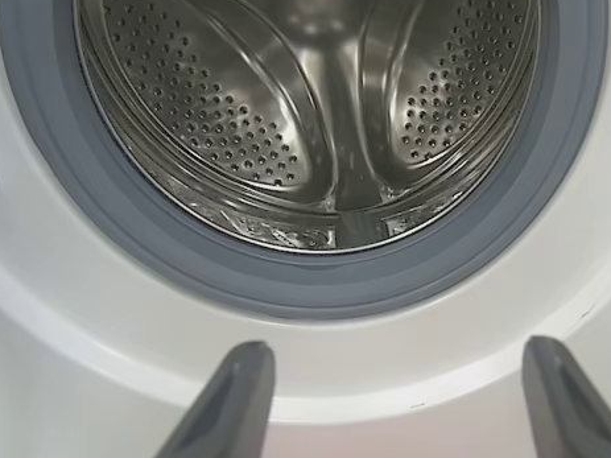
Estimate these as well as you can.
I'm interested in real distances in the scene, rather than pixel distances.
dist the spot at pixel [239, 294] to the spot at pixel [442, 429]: 18.2cm
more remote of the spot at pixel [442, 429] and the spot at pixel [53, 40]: the spot at pixel [442, 429]
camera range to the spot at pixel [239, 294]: 45.8cm
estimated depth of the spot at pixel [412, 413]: 46.1cm
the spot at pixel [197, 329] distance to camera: 46.5cm
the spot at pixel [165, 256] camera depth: 45.1cm
